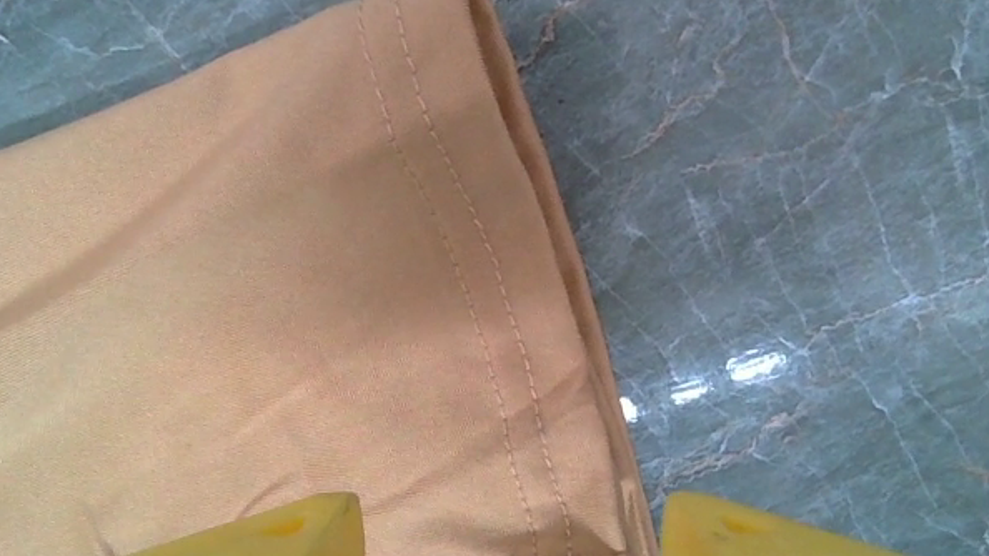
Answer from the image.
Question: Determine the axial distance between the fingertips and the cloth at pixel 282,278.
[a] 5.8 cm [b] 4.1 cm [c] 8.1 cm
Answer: [b] 4.1 cm

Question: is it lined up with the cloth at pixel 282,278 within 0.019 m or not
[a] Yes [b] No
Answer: [b] No

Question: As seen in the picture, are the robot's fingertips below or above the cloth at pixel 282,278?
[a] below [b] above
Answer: [a] below

